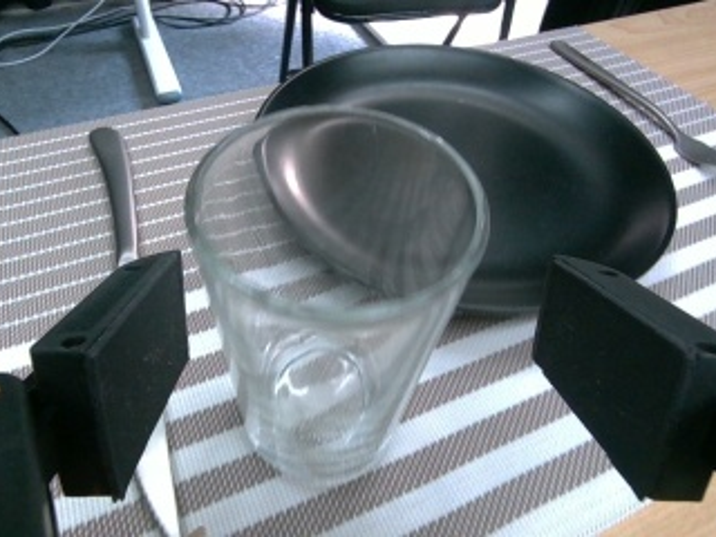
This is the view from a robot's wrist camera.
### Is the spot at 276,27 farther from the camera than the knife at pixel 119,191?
Yes.

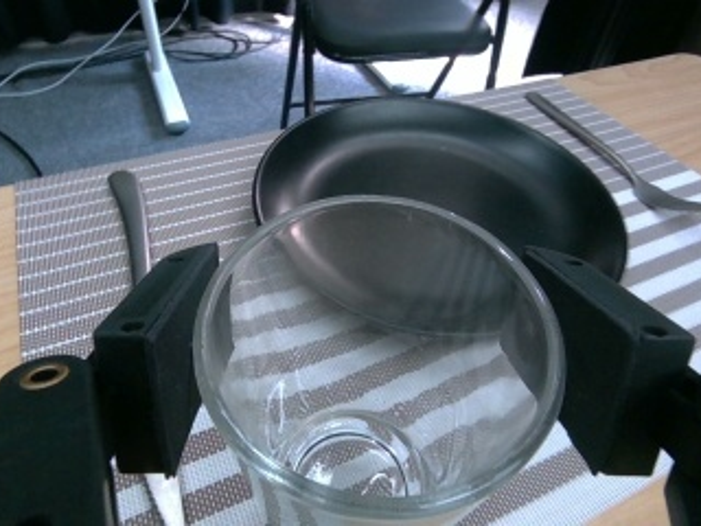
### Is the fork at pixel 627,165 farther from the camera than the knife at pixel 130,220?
Yes.

